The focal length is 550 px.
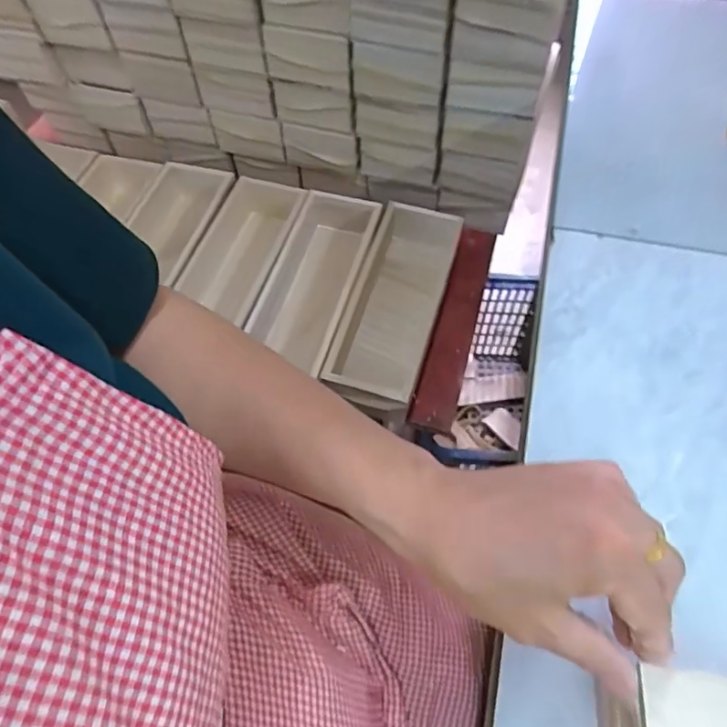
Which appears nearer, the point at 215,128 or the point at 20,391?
the point at 20,391

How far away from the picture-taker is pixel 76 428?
157 mm

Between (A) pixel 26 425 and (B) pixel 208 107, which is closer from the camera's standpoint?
(A) pixel 26 425

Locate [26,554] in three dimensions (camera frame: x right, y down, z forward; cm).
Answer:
(-8.3, 4.7, 13.7)

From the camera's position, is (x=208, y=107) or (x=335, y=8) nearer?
(x=335, y=8)

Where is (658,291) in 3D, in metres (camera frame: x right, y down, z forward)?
(0.230, -0.056, 0.429)

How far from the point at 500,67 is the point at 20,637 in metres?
0.64

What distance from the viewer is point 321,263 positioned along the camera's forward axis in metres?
0.84

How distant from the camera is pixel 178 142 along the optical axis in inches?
32.39

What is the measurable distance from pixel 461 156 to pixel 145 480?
635mm

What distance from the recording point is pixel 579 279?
1.443ft

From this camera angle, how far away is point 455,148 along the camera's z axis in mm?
691

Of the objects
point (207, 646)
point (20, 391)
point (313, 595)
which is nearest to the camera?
point (20, 391)

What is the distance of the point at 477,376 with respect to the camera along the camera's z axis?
1176 millimetres

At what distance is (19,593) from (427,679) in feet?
1.03

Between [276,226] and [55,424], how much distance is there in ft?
2.27

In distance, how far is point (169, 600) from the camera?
6.46 inches

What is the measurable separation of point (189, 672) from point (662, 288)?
16.50 inches

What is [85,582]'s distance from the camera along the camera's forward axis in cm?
14.5

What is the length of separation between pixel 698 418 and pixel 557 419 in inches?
3.78

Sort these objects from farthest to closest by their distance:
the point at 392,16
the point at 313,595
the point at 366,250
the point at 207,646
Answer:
the point at 366,250 > the point at 392,16 > the point at 313,595 > the point at 207,646

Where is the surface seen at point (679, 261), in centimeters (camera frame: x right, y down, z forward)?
(25.6, -8.3, 44.7)

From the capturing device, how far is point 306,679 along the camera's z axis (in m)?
0.30
